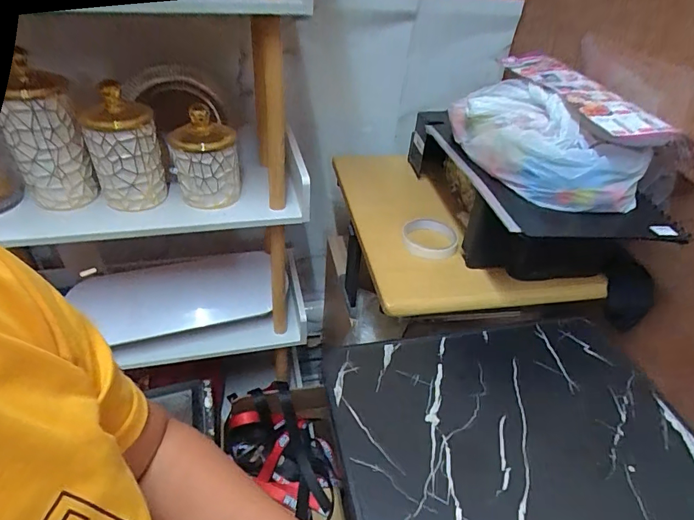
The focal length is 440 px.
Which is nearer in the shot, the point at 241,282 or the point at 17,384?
the point at 17,384

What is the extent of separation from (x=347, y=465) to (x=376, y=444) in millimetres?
37

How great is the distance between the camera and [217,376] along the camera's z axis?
1.138 m

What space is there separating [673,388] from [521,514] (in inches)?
15.81

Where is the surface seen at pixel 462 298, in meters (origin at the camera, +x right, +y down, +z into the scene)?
(0.162, 0.054, 0.610)

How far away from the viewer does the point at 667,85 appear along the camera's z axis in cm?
62.7

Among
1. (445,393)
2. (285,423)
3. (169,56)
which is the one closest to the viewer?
(445,393)

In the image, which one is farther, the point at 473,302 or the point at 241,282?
the point at 241,282

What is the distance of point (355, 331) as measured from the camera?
79.3cm

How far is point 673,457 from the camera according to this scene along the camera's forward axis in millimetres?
474

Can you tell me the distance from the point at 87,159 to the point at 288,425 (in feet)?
2.289

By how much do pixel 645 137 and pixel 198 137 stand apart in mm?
652

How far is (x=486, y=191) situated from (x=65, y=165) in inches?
25.97

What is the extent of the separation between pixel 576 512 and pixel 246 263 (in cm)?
75.1

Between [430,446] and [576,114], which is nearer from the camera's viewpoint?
[430,446]

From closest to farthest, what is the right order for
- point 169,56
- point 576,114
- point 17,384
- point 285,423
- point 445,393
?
1. point 17,384
2. point 445,393
3. point 576,114
4. point 169,56
5. point 285,423

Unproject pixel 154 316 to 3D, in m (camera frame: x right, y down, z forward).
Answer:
(-0.401, 0.117, 0.908)

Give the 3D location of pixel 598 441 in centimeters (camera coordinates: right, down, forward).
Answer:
(27.6, 20.0, 47.9)

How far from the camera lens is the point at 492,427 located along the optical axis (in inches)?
18.94

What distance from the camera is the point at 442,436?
0.471 m

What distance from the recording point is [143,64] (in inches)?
36.25

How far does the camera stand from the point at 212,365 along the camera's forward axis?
1.118 meters

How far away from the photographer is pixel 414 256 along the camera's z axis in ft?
2.215
